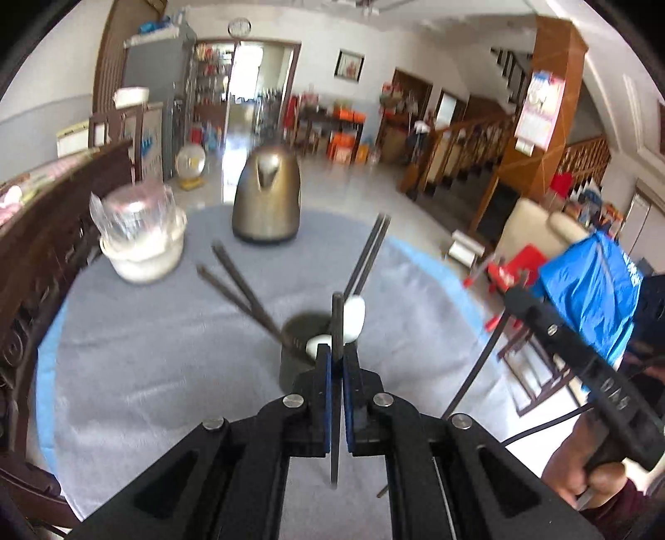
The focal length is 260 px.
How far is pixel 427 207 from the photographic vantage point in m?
2.698

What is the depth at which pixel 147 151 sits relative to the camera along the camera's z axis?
1.418m

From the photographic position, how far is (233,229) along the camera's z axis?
0.529 metres

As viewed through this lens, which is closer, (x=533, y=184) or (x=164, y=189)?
(x=164, y=189)

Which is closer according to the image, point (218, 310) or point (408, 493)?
point (408, 493)

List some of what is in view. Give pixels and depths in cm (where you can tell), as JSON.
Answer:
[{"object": "round table", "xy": [146, 353], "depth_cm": 28.8}, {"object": "plastic-wrapped lid", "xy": [139, 239], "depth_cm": 31.6}, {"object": "dark chopstick", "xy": [336, 320]}, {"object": "bronze kettle", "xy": [268, 195], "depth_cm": 46.0}, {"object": "dark utensil cup", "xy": [297, 353]}]

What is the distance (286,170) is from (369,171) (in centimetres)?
353.5

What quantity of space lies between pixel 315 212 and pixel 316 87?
4053 mm

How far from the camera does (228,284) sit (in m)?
0.430

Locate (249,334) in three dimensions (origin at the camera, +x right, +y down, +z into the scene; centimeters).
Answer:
(-12.2, 7.4, 36.4)

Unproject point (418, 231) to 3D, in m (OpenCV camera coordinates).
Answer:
(0.806, -0.491, 2.230)

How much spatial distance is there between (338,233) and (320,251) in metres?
0.109

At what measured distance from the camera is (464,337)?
1.426ft

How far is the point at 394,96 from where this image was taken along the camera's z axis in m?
3.698

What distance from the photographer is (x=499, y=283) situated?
1.357 meters

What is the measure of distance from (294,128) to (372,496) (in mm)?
4410

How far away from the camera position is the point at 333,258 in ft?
1.831

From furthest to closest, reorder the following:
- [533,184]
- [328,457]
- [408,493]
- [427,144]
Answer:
[427,144] > [533,184] > [328,457] > [408,493]
